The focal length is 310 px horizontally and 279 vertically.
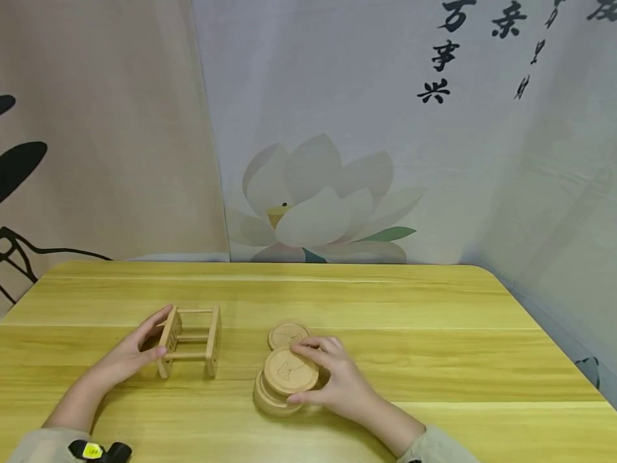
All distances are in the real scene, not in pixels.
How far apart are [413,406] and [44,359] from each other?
1.882ft

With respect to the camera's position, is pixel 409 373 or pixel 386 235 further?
pixel 386 235

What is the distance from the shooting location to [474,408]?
46.6cm

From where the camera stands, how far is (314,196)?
0.631 m

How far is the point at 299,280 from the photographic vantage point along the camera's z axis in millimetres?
669

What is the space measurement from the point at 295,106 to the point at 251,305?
40.4cm

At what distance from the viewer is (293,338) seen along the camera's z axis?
1.761 feet

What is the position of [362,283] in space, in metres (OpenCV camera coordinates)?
(0.113, 0.123, 0.677)

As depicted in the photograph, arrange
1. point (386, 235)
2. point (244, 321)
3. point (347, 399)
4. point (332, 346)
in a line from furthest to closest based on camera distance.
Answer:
point (386, 235) > point (244, 321) > point (332, 346) > point (347, 399)

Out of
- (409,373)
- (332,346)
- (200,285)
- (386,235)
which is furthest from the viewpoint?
(386,235)

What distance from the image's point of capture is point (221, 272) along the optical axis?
66.8 centimetres

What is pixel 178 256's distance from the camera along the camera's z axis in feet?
2.202

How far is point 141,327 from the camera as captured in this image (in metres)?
0.454

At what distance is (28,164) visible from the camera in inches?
19.56

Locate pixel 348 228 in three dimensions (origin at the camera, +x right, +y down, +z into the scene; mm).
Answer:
(85, -6, 691)

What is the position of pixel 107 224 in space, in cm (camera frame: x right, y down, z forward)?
(-39.7, -1.5, 58.1)

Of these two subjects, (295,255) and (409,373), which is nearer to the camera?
(409,373)

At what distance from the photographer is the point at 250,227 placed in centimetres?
65.5

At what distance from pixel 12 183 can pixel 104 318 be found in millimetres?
312

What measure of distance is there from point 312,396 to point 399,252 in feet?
1.464

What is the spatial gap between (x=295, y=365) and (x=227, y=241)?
1.099 ft

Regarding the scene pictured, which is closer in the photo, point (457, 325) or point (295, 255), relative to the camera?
point (457, 325)

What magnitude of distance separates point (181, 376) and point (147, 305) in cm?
17.9
